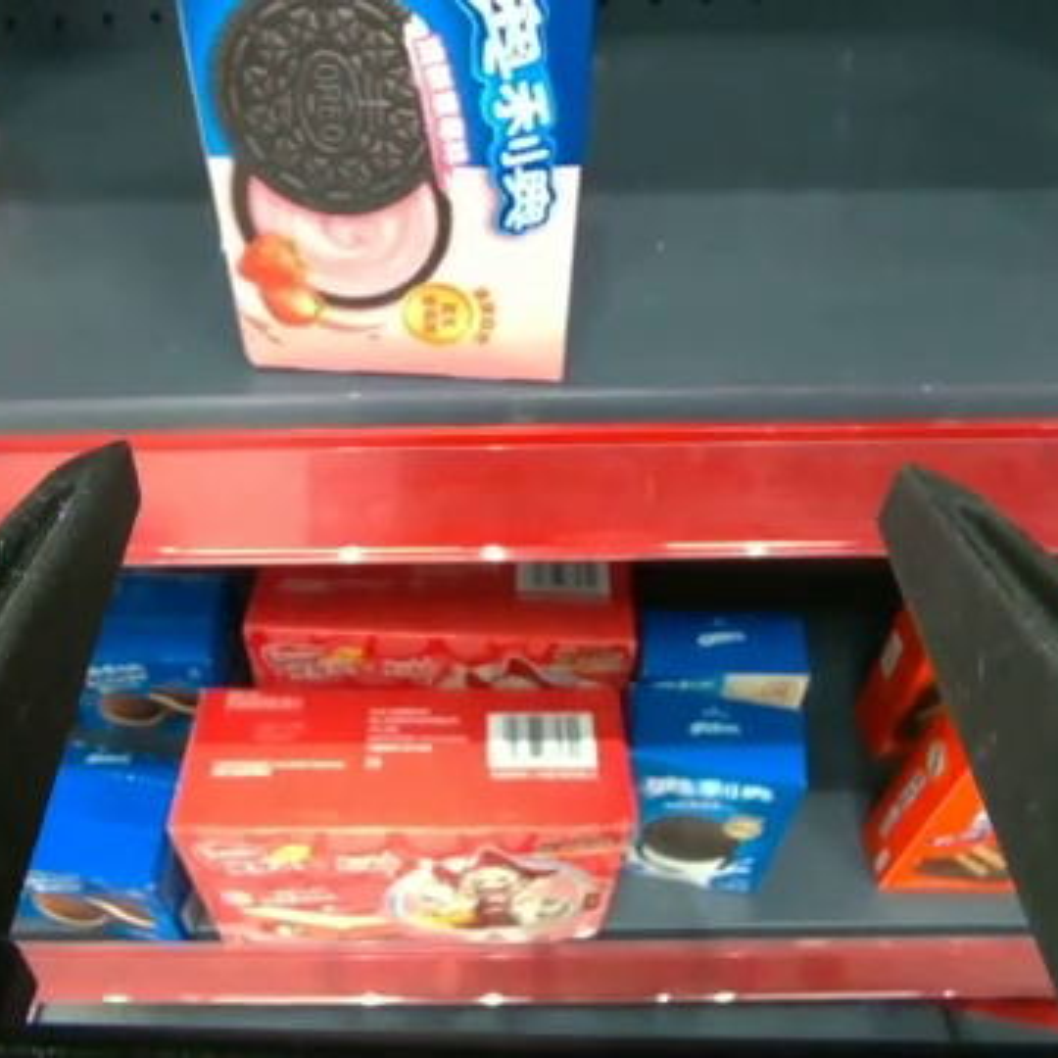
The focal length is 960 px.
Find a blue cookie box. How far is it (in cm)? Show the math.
Position in the image: (736, 656)
Endpoints: (643, 654), (807, 662)
Apparent span = √((807 − 643)² + (662 − 654)²) = 164 px
Physical span ≈ 8.8 cm
Distance = focal length × physical span / apparent span = 960 × 8.8 / 164 = 51.5 cm
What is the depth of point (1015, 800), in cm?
9.4
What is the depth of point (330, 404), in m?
0.263
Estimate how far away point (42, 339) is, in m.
0.291
